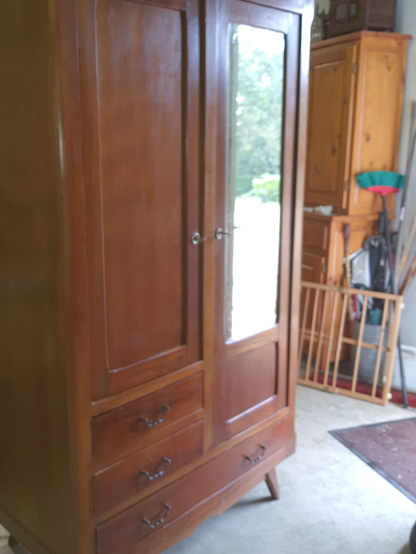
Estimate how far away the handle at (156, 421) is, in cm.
162.0
